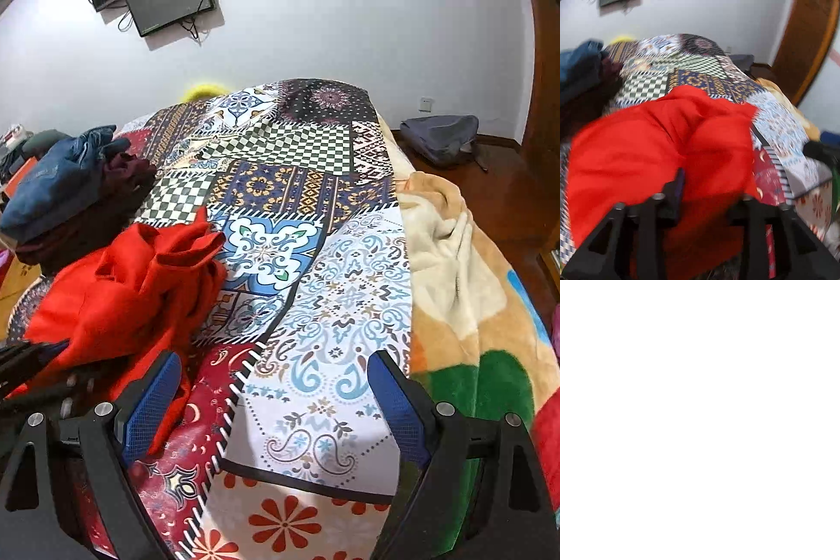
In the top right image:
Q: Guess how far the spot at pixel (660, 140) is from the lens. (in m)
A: Approx. 0.143 m
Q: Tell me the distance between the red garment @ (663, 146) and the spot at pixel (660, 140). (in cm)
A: Approx. 0.7 cm
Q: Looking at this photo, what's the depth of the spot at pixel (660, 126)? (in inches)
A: Approx. 6.1 in
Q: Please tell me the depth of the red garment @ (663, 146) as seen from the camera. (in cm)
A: Approx. 14.1 cm
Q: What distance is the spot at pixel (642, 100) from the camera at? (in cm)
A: Approx. 28.0 cm
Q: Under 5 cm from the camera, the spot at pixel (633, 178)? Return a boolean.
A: False
